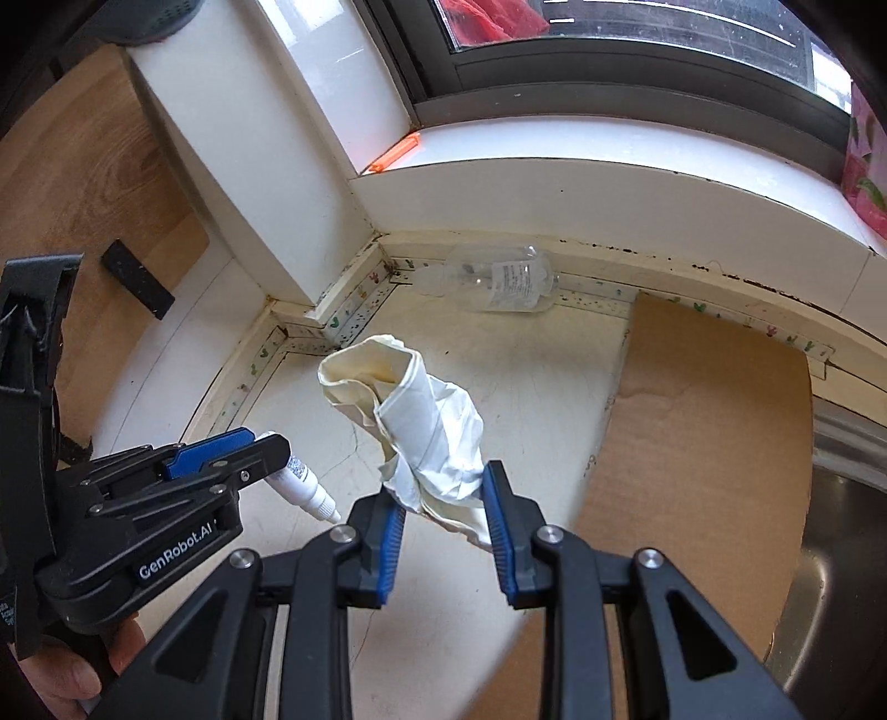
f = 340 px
Looking at the picture, what's the actual width of the bottle @ (488, 278)? Use metres.
Answer:
0.053
